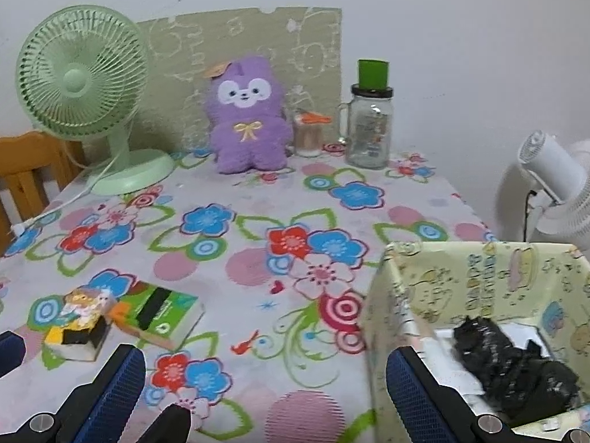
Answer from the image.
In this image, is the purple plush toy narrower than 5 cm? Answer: No
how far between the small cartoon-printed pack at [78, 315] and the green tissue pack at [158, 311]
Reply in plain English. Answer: Estimated: 8.5 cm.
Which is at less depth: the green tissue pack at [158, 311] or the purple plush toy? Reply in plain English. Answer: The green tissue pack is the nearer one.
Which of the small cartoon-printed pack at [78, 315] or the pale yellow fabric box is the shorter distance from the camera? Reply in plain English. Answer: Closer: the pale yellow fabric box
